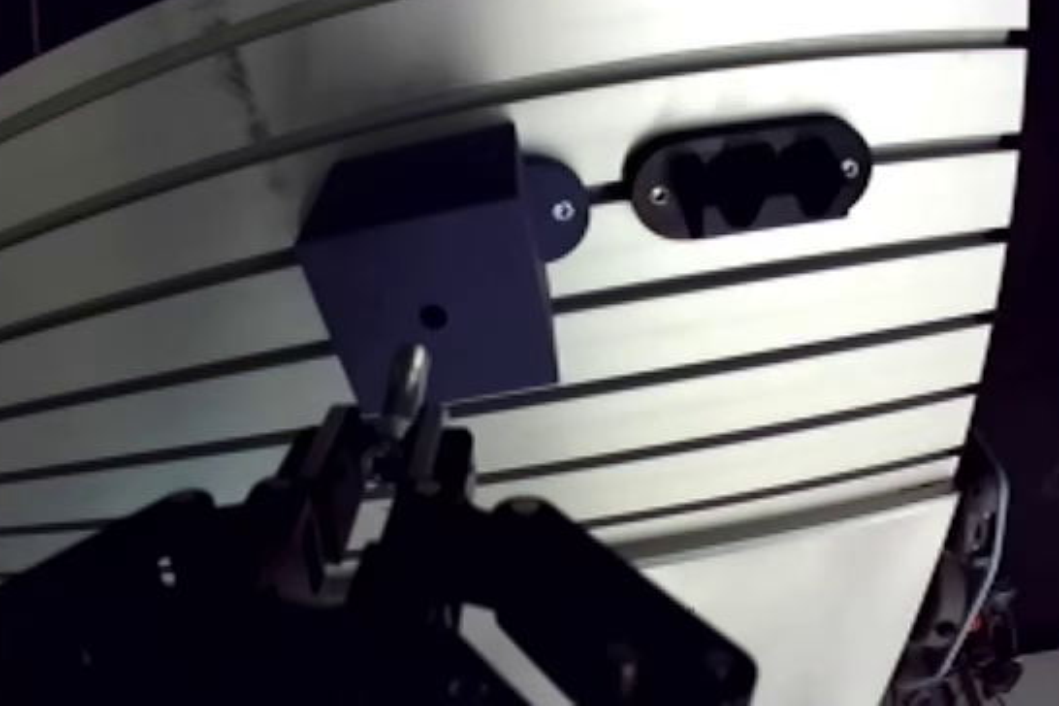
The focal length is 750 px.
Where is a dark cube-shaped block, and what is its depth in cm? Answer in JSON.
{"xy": [417, 253], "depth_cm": 23.3}
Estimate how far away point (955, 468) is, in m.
0.406
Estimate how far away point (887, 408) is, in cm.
37.6
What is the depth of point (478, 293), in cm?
24.2
